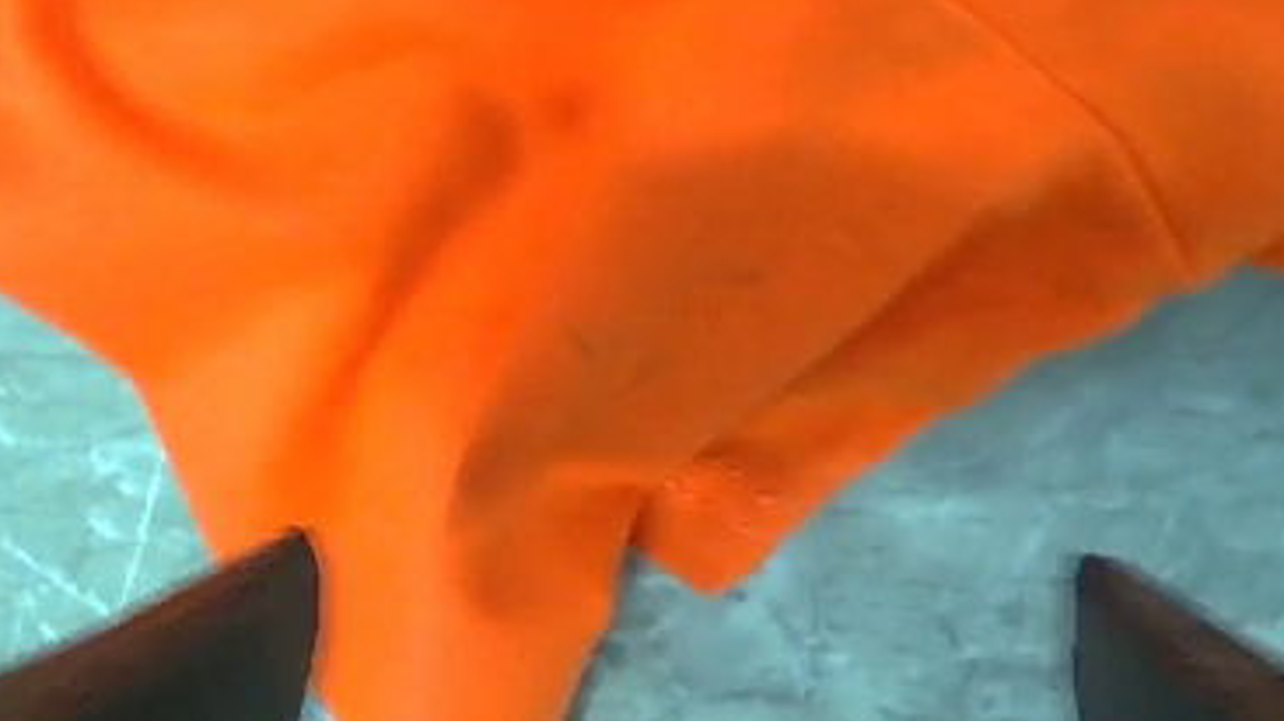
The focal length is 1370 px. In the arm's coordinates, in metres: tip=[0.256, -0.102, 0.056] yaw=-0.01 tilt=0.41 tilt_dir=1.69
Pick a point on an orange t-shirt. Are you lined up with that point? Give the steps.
Orange t-shirt: pixel (565, 47)
Where the gripper would land: (713, 445)
Error right in the picture ≈ -0.018 m
Error up in the picture ≈ 0.048 m
Picture right, in the arm's axes = (cos(yaw), sin(yaw)) = (cos(-0.01), sin(-0.01)) = (1.000, -0.010)
Picture up, in the arm's axes = (-sin(yaw), cos(yaw)) = (0.010, 1.000)
Move = error right * picture right + error up * picture up = -0.018 * (1.000, -0.010) + 0.048 * (0.010, 1.000) = (-0.018, 0.048) m
New position = tip + move = (0.256, -0.102) + (-0.018, 0.048) = (0.238, -0.054) m
Distance to move = sqrt((-0.018)^2 + 0.048^2) = 0.051 m
Lined up (within 0.02 m)? 0.051 >= 0.02, so no
